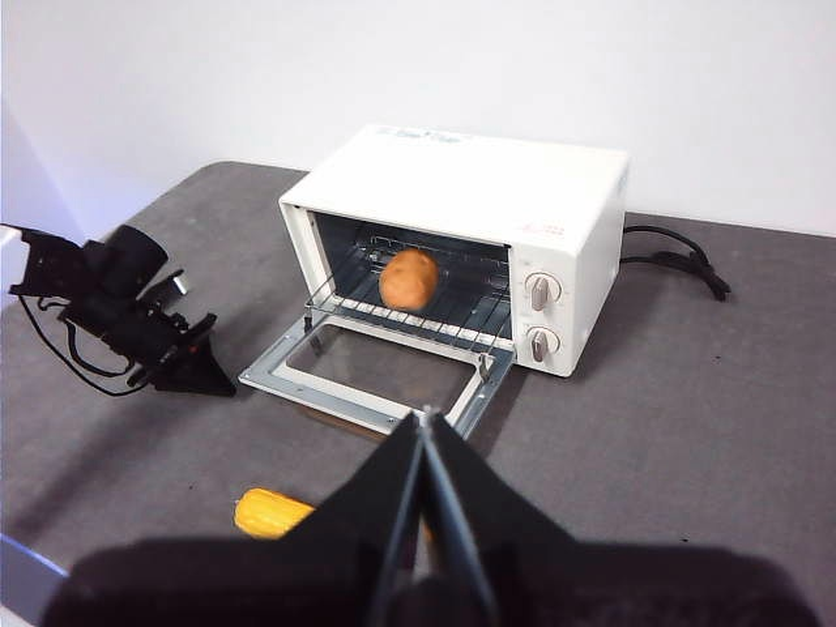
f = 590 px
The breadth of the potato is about 7 centimeters.
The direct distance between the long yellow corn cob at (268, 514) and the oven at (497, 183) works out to 42 centimeters.
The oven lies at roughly 66 centimeters from the camera.
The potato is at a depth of 68 centimeters.
